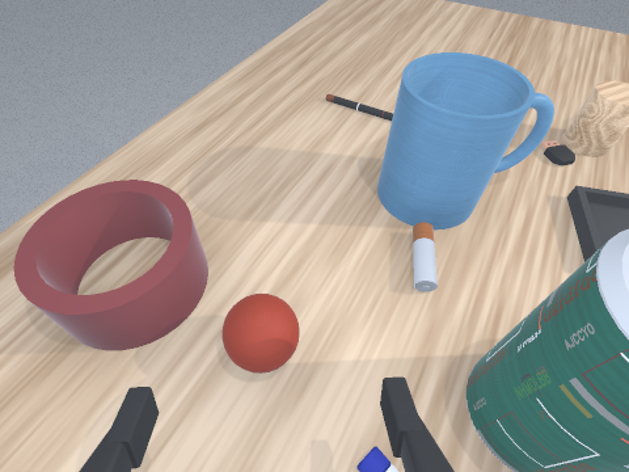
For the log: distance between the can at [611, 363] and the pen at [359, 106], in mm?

313 millimetres

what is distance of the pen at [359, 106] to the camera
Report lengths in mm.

371 millimetres

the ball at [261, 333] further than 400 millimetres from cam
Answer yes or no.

No

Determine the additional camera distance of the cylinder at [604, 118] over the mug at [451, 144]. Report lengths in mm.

92 millimetres

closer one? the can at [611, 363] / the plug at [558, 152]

The can

